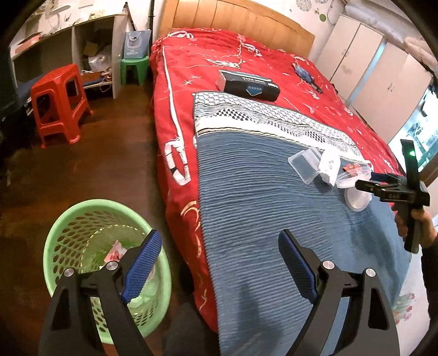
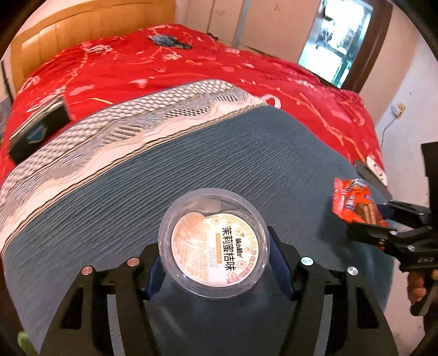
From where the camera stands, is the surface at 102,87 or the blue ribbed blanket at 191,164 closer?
The blue ribbed blanket at 191,164 is nearer.

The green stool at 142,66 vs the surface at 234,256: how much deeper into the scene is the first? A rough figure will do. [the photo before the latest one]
Roughly 95 centimetres farther from the camera.

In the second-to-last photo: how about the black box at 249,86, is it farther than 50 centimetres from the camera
no

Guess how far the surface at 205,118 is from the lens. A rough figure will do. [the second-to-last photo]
Roughly 32 centimetres from the viewpoint.

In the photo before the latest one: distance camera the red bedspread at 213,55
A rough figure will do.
It's about 70 centimetres away.

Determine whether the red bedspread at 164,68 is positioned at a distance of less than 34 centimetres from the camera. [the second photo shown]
no

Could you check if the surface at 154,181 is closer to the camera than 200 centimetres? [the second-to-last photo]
yes

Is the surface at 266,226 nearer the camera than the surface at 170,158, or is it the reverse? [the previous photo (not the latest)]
Closer: the surface at 266,226

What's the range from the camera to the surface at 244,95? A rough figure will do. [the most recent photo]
About 39 centimetres.

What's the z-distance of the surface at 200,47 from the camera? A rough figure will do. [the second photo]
Around 85 centimetres.

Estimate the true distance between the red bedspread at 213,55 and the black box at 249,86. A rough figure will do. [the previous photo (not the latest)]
I get 53 centimetres.

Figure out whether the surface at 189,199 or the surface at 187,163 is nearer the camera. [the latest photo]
That would be the surface at 189,199.

